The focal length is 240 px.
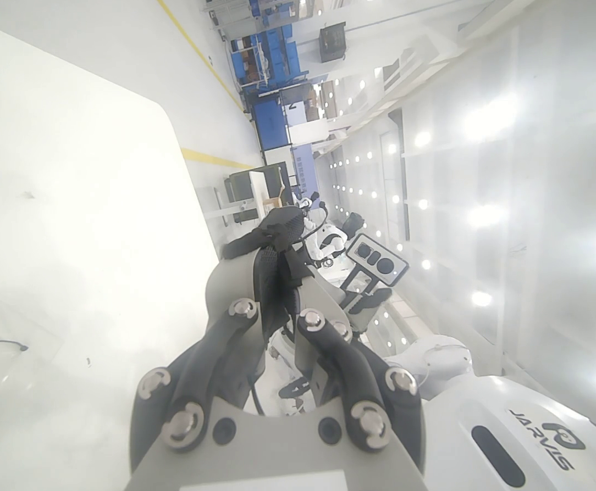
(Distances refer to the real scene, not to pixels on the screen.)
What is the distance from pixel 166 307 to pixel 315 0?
242.79 inches

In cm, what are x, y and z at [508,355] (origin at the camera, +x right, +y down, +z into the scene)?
(364.7, 192.2, 441.6)

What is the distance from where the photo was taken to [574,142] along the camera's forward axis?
3310 mm

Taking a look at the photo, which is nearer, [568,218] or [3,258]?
[3,258]

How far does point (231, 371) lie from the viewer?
0.08 meters

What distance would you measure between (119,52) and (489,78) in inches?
198.31

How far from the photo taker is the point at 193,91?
9.091 ft

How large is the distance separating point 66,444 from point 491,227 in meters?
5.45

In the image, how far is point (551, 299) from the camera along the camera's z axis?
3737 millimetres

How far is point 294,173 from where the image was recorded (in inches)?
238.35

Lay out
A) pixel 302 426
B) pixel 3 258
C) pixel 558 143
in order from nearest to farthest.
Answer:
pixel 302 426 < pixel 3 258 < pixel 558 143

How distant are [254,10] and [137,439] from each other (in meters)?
5.77

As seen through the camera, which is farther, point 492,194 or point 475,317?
point 475,317

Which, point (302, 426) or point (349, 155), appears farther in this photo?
point (349, 155)

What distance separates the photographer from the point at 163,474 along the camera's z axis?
0.05 meters

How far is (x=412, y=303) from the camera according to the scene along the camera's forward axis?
625.9 cm

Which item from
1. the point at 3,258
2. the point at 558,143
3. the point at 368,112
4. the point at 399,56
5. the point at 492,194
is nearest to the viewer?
the point at 3,258

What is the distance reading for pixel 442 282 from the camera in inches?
216.07

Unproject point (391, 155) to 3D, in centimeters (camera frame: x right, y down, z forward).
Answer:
(226.3, -218.7, 629.0)

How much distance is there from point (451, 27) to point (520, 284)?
170.08 inches

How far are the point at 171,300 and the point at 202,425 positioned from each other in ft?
1.63

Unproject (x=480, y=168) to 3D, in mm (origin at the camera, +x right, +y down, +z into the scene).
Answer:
(3061, -1280, 4416)

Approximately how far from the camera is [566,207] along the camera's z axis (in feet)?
11.36
